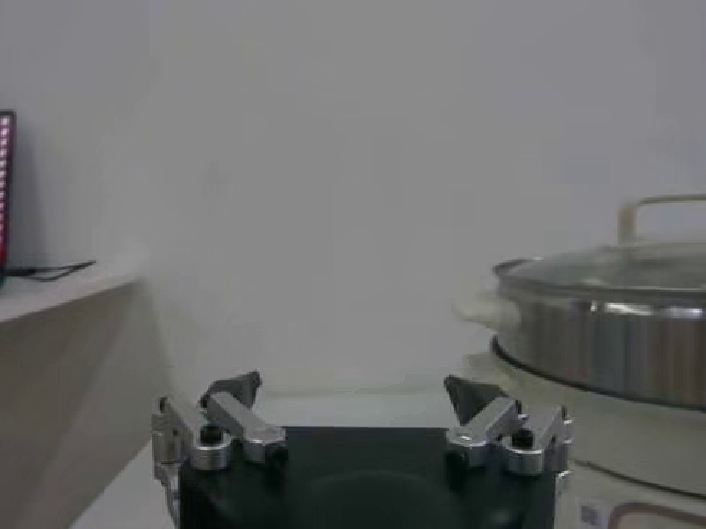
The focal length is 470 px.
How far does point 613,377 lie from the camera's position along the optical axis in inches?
12.36

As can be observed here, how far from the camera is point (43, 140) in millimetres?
706

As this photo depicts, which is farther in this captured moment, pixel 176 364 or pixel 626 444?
pixel 176 364

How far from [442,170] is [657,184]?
12.28 inches

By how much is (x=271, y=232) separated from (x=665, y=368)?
539 millimetres

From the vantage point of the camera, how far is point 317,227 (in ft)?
2.35

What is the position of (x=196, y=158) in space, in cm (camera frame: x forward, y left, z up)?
(70.7, 23.8, 15.9)

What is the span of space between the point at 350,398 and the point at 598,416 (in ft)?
1.40

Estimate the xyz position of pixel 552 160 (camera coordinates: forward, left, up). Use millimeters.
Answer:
(701, -291, 152)

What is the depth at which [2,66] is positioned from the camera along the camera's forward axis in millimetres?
697

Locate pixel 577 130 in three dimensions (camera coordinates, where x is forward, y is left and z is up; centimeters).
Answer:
(69.5, -32.4, 19.4)

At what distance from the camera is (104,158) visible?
27.87 inches

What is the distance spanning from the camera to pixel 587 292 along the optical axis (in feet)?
1.06

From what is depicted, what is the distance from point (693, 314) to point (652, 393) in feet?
0.18

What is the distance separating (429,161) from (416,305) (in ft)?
0.71

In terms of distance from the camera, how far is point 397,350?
733mm

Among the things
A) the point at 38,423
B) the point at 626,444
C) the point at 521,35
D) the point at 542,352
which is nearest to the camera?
the point at 626,444

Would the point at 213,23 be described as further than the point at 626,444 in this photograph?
Yes

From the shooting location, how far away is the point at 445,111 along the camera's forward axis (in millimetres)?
697

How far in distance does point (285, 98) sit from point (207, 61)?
0.13m

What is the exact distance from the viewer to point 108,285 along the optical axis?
626 mm

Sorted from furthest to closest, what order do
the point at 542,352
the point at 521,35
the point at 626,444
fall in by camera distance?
1. the point at 521,35
2. the point at 542,352
3. the point at 626,444

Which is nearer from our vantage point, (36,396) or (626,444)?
(626,444)
